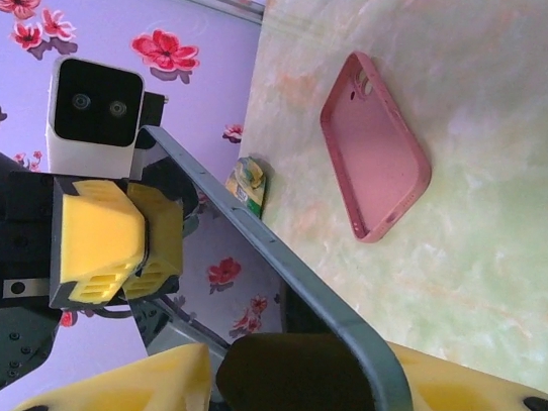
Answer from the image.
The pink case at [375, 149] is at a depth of 286 mm.
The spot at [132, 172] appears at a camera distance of 220 mm.
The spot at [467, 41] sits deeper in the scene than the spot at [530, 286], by 56 mm.
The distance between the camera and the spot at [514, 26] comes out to 192 mm.
